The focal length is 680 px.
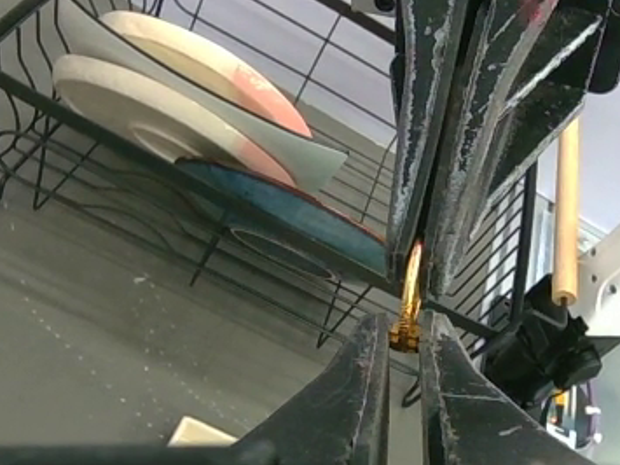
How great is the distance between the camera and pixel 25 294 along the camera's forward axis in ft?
1.793

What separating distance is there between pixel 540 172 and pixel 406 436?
0.835 metres

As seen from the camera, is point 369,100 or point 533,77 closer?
point 533,77

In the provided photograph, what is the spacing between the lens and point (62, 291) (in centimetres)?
56.0

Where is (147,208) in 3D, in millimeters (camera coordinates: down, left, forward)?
(-21, 144, 638)

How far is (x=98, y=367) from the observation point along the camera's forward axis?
532mm

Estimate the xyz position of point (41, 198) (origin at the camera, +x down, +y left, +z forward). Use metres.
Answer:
(-0.028, 0.222, 0.603)

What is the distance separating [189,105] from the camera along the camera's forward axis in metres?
0.474

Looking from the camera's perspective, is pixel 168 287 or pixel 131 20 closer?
pixel 131 20

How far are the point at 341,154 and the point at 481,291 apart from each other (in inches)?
12.01

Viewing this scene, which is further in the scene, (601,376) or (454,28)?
(601,376)

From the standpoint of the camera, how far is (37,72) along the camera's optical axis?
688 mm

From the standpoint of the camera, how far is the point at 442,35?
126 mm

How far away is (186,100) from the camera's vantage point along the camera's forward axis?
472 mm

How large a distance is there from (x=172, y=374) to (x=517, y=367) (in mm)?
305

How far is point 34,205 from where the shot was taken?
1.952ft

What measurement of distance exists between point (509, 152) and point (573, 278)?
377 millimetres

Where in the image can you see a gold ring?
(411, 291)
